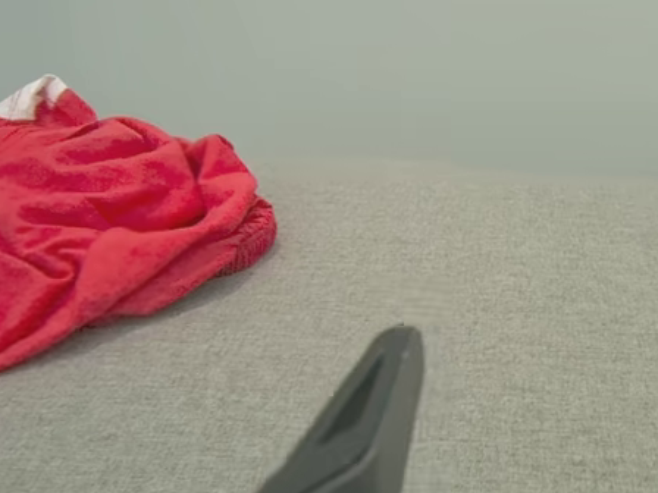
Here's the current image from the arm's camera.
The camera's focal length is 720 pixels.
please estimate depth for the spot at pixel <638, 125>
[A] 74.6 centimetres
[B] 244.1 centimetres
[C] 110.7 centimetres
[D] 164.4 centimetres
A
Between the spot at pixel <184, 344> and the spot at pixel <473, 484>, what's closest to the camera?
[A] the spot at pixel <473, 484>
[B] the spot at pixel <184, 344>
A
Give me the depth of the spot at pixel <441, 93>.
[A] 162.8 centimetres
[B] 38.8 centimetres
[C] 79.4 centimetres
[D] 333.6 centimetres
C
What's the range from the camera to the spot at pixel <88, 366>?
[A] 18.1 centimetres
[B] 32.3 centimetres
B
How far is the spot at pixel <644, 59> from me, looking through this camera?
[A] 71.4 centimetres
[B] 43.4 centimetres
A
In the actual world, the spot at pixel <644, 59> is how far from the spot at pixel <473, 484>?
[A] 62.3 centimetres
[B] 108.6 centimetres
A
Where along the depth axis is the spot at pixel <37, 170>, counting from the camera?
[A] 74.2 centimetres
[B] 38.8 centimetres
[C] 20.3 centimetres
B
